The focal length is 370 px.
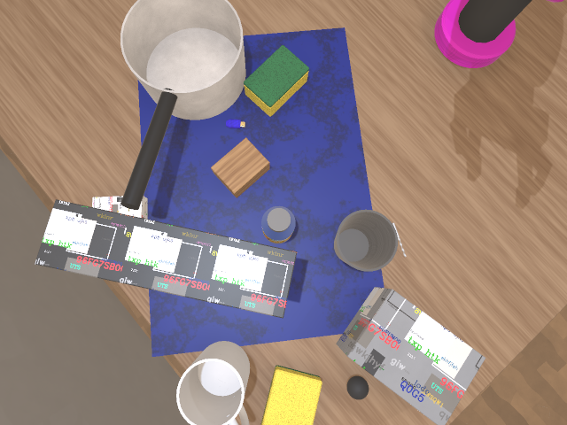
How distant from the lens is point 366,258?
1.792 ft

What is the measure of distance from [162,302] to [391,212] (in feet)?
1.230

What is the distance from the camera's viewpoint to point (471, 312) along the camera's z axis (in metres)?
0.557

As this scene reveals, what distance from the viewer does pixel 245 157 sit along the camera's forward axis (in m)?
0.548

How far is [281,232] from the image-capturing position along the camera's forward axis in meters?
0.481

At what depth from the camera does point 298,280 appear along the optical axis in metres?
0.557

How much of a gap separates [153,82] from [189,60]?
6.9 centimetres

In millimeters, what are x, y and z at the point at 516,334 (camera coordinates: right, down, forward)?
(352, 184, 554)

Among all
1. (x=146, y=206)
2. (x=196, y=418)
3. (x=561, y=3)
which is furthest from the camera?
(x=561, y=3)

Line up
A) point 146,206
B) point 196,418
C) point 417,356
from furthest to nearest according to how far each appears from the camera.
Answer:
point 146,206 > point 417,356 > point 196,418

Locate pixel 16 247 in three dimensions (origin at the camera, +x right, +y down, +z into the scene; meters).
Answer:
(-0.747, 0.098, 1.028)

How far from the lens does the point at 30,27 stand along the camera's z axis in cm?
61.1

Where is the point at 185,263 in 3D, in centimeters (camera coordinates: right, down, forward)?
(-8.1, 4.2, 30.3)

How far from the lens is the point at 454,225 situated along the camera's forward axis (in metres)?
0.579

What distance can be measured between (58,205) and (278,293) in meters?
0.198

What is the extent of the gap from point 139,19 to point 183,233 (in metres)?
0.403

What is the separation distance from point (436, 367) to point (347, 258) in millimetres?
185

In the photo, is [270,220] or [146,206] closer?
[270,220]

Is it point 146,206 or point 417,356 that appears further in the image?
point 146,206

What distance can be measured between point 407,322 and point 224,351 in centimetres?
23.6

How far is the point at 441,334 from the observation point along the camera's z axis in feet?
1.534

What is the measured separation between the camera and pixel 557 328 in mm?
1401
